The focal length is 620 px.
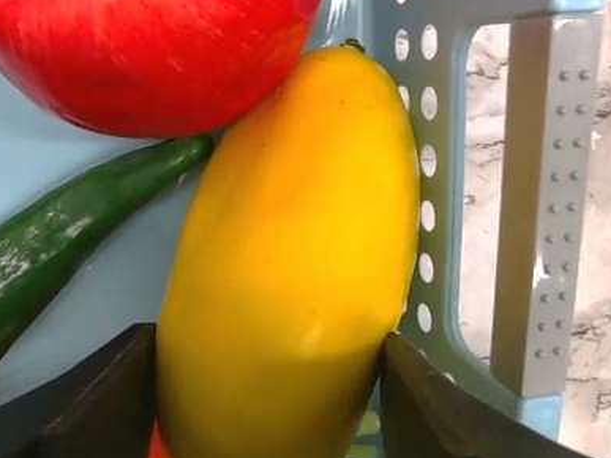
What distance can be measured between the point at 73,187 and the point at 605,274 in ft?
0.63

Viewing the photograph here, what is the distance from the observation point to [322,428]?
12.6cm

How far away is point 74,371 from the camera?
0.11 meters

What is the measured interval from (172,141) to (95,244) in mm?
37

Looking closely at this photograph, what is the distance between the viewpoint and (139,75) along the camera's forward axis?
113 millimetres

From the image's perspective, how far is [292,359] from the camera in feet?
0.39

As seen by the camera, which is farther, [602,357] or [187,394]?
[602,357]

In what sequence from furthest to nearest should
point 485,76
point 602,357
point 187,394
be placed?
point 602,357
point 485,76
point 187,394

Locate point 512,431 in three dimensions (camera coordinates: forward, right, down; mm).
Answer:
(85, 29, 28)

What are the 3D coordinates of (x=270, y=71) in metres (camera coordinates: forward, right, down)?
(0.131, -0.007, -0.032)

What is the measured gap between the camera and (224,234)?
13.1 centimetres

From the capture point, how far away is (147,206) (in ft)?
0.60

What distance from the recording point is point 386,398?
0.13 m

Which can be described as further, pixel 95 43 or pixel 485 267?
pixel 485 267

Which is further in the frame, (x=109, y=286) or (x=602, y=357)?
(x=602, y=357)

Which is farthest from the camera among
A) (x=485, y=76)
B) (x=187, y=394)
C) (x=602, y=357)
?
(x=602, y=357)

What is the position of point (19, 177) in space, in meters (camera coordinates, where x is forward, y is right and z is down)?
(0.174, -0.081, -0.014)

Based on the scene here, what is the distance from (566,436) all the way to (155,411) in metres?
0.19

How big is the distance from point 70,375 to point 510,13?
0.11m

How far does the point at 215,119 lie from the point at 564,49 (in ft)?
0.23

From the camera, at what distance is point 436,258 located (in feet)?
0.54

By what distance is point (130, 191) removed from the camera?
16.2 cm

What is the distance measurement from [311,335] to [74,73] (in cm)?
6.6
